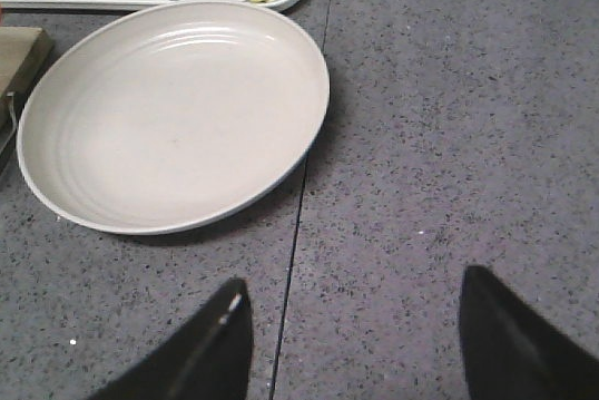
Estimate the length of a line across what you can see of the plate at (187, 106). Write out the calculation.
Real size ≈ 19.1 cm
Edge pixels: (25, 176), (321, 58)
Size in the image = √((321 − 25)² + (176 − 58)²) = 319 px
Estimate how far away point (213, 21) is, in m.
0.425
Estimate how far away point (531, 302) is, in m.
0.274
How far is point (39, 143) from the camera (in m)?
0.348
